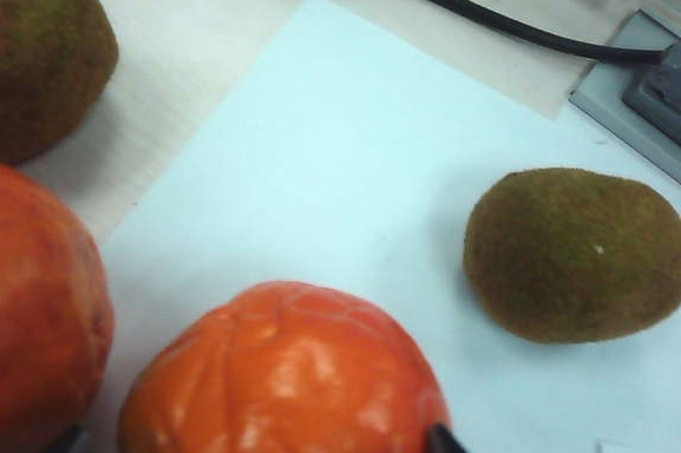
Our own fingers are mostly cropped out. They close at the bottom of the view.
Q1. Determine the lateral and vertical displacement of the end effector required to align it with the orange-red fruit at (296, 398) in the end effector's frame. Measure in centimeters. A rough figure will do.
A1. right by 1 centimeter, up by 1 centimeter

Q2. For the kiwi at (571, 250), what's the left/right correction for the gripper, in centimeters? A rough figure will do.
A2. right by 8 centimeters

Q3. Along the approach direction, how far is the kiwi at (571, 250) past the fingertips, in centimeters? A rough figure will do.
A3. 7 centimeters

